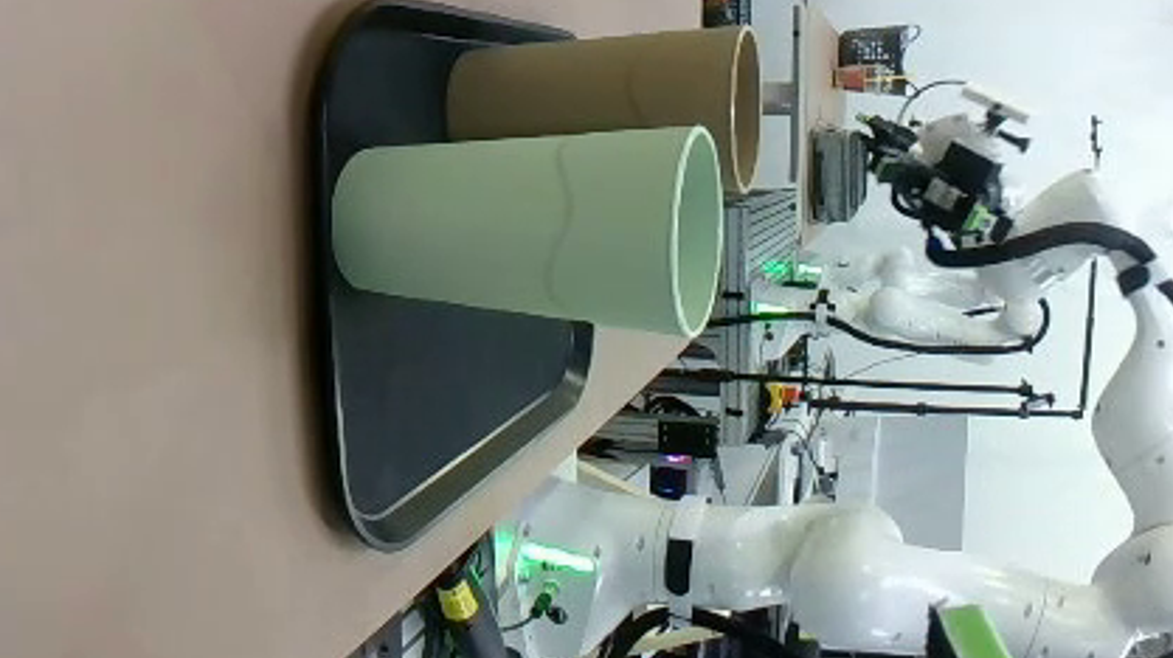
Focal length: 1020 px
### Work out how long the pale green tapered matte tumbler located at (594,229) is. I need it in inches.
around 6.5 inches

